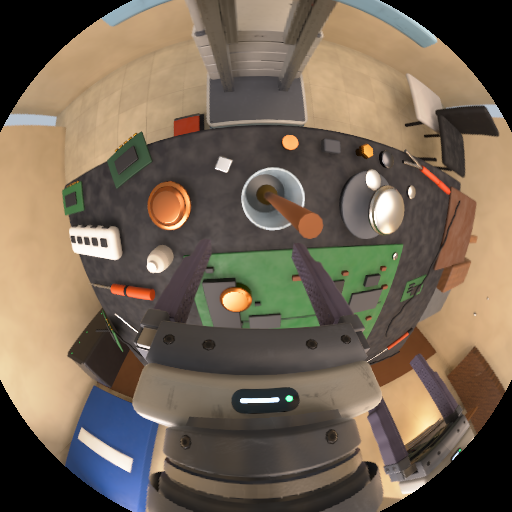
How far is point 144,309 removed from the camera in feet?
1.674

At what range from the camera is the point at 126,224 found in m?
0.384

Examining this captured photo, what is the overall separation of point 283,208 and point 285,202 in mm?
11

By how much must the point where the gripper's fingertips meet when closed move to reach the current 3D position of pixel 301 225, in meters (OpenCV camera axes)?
(0.030, -0.010, -0.071)

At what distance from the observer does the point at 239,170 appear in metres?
0.351

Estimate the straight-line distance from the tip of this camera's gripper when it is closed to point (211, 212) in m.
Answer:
0.261

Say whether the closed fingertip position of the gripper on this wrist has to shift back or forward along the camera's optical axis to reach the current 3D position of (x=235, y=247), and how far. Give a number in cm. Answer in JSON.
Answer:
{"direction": "forward", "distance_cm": 26.0}

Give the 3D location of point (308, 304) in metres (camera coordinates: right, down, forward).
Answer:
(0.164, 0.152, 0.504)

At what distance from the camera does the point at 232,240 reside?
42.0cm

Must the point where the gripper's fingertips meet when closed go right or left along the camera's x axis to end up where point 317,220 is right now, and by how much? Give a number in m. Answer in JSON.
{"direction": "right", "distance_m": 0.040}

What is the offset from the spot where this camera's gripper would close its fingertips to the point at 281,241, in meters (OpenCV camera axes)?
(0.068, -0.029, 0.258)

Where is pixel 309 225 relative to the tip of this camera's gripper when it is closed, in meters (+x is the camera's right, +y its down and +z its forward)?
(0.035, -0.011, -0.071)

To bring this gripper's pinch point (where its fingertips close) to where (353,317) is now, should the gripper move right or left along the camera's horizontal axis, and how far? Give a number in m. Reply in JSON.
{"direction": "right", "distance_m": 0.056}

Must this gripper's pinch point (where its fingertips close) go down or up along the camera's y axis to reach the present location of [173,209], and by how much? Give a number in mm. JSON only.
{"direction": "up", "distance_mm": 98}

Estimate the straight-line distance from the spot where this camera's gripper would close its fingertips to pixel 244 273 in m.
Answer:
0.286

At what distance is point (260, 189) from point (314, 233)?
0.244 metres

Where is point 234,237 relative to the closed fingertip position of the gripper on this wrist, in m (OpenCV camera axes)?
(-0.049, -0.038, 0.249)

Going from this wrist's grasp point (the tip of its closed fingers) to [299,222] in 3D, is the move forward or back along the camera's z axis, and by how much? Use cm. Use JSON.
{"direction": "back", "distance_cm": 7.2}

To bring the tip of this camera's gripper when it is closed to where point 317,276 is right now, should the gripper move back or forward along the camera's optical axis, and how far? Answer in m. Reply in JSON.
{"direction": "back", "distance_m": 0.054}
